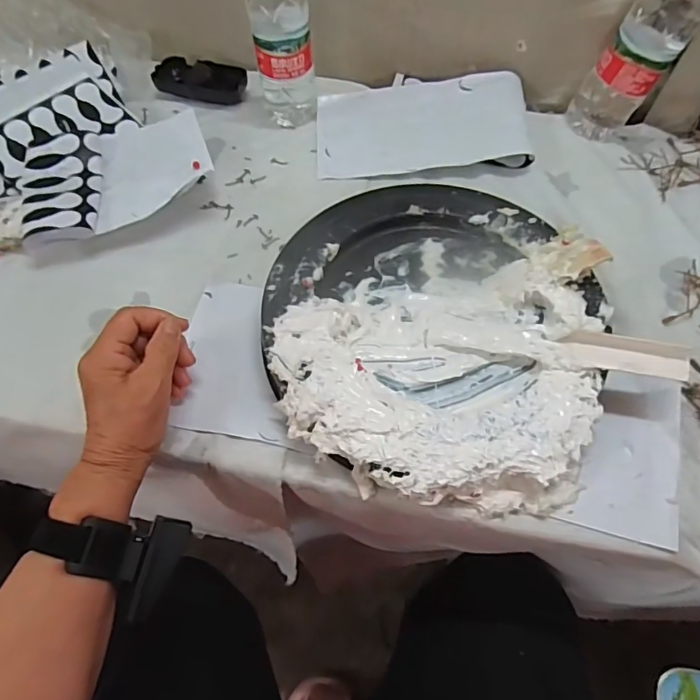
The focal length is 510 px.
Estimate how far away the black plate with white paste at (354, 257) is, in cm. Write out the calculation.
Opposite edges: (269, 383), (546, 221)
Actual size ≈ 26.7 cm
Apparent size = √((546 − 269)² + (383 − 221)²) = 321 px
Depth = focal length × actual size / apparent size = 510 × 26.7 / 321 = 42.4 cm
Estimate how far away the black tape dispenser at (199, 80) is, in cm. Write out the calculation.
Opposite edges: (152, 71), (246, 88)
Actual size ≈ 11.6 cm
Apparent size = √((246 − 152)² + (88 − 71)²) = 96 px
Depth = focal length × actual size / apparent size = 510 × 11.6 / 96 = 61.6 cm
